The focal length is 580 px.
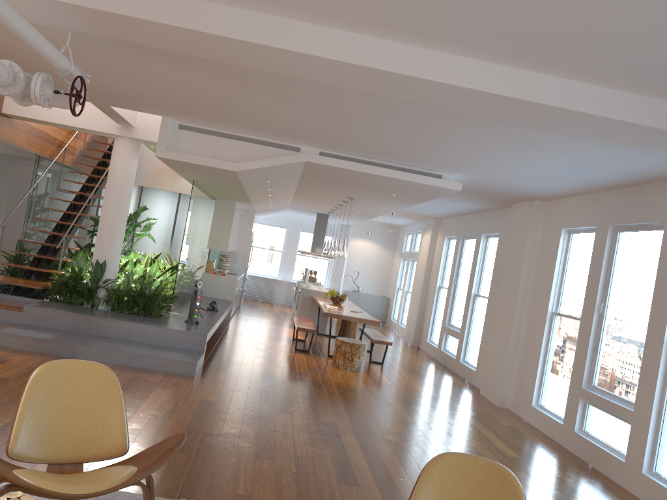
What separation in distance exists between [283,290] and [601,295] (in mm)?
11221

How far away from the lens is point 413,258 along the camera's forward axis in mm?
13883

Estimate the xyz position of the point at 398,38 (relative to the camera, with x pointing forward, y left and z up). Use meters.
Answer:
(3.26, -0.37, 1.20)

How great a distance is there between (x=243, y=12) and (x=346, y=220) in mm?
11431

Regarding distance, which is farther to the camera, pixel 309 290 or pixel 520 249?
pixel 309 290

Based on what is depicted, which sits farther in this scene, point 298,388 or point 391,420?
point 298,388

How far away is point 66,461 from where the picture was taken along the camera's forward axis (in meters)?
2.85

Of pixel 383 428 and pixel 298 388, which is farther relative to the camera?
pixel 298 388

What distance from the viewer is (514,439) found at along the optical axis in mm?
5935

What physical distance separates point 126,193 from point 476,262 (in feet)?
18.2

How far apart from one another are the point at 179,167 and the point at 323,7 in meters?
4.33

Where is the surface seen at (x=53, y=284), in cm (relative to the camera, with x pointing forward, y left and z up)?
(724, 351, -44)

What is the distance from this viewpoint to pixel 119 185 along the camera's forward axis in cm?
732

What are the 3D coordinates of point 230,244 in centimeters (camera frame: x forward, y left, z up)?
(1159, 206, 11)

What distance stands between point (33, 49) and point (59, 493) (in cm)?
237

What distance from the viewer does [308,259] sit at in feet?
54.0

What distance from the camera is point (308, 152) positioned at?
6.55 metres

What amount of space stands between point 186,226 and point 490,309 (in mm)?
4608

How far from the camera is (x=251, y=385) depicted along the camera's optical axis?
6277 millimetres

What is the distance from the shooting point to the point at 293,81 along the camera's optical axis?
4.12 m

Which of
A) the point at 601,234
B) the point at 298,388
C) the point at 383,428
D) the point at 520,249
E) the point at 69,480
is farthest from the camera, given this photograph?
the point at 520,249

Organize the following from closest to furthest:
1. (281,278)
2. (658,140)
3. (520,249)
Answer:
(658,140) < (520,249) < (281,278)

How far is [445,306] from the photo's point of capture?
35.3 ft
